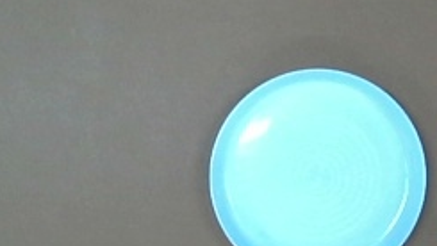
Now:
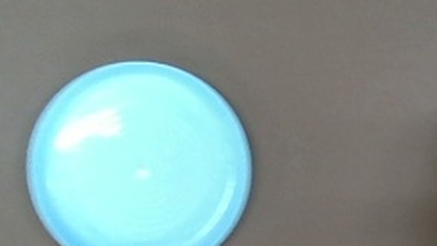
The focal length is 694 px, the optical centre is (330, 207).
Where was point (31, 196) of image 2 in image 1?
[210, 198]
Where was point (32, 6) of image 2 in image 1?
[224, 10]
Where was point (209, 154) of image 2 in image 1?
[385, 166]
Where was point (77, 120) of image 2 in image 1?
[258, 124]
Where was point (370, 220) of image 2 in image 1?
out of view
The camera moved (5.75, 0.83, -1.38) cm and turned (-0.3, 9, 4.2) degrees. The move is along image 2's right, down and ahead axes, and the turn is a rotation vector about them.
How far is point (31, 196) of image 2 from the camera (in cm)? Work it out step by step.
In image 1: (210, 198)
Lens distortion: small
With the camera's turn undone = (210, 198) rotated by (0.3, -9, -4.2) degrees = (93, 207)
Parallax in x = 93 - 31 = 62 px
Pixels from centre = 93 - 330 = -237 px
Depth = (focal length · move right - pixels from centre · move ahead) / parallax = (694 · 5.75 - (-237) · (-1.38)) / 62 = (3990.5 - 327.06) / 62 = 3663.44 / 62 = 59.1 cm
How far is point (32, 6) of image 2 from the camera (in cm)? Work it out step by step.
In image 1: (224, 10)
Lens distortion: small
With the camera's turn undone = (224, 10) rotated by (0.3, -9, -4.2) degrees = (93, 11)
Parallax in x = 93 - 32 = 61 px
Pixels from centre = 93 - 330 = -237 px
Depth = (focal length · move right - pixels from centre · move ahead) / parallax = (694 · 5.75 - (-237) · (-1.38)) / 61 = (3990.5 - 327.06) / 61 = 3663.44 / 61 = 60.1 cm
